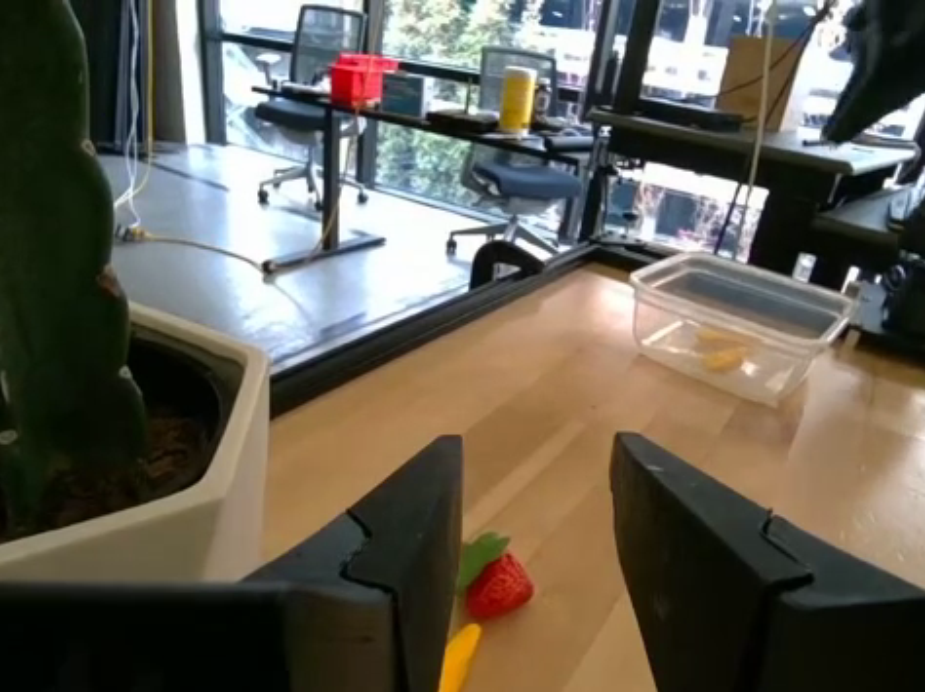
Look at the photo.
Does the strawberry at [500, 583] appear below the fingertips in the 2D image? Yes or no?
Yes.

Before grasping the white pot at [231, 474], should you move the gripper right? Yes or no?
No.

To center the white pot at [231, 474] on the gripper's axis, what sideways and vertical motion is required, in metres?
Left: 0.069 metres and down: 0.021 metres.

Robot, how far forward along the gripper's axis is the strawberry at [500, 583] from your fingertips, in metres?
0.142 metres.

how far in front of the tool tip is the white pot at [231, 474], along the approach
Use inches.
1.3 inches.

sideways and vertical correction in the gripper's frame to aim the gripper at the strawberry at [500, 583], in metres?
Left: 0.002 metres and down: 0.143 metres.

